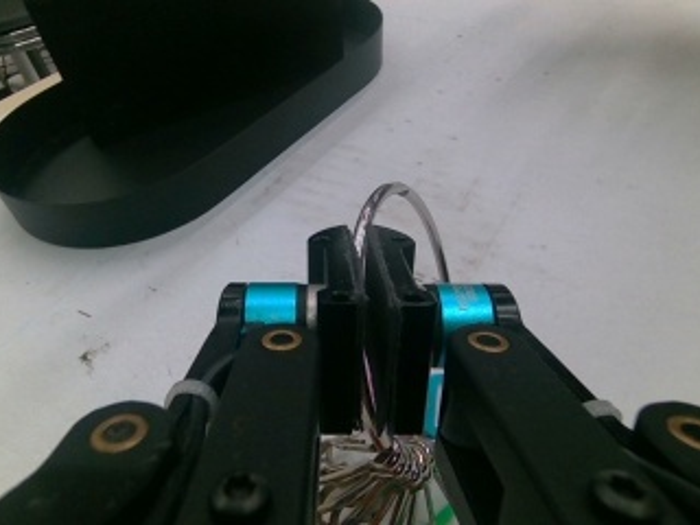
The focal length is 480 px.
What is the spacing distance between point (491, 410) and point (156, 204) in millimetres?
208

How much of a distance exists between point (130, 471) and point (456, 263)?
18.5 cm

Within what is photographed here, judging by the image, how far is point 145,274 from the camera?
0.22 metres

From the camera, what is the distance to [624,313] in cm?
19.7

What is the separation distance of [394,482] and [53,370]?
0.482ft

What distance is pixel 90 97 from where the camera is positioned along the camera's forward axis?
0.28 meters

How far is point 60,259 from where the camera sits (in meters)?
0.23

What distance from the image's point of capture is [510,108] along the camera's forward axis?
306mm

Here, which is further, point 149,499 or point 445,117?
point 445,117

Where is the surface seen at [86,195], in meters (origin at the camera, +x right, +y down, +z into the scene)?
(-0.154, -0.039, 0.266)

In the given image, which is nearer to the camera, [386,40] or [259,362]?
[259,362]

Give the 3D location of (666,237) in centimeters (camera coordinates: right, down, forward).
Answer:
(14.2, -1.1, 22.5)

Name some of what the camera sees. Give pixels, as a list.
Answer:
- key ring (399, 219)

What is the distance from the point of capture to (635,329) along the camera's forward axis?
19.2cm

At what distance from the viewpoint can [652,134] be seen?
0.913 feet

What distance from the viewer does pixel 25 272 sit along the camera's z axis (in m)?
0.23

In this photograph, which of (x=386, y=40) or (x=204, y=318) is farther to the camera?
(x=386, y=40)

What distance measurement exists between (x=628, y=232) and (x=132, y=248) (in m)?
0.24
